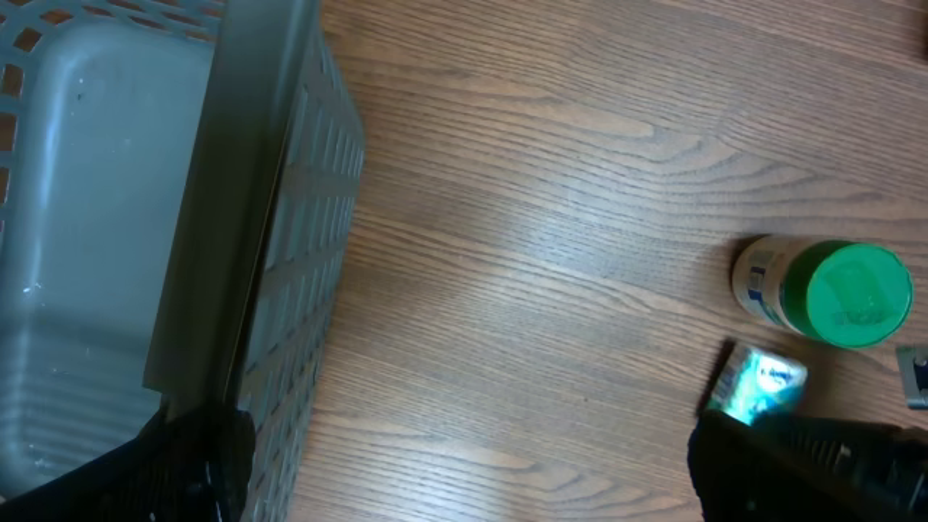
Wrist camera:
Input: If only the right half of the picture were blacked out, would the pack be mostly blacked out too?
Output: yes
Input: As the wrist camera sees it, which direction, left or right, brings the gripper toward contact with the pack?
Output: right
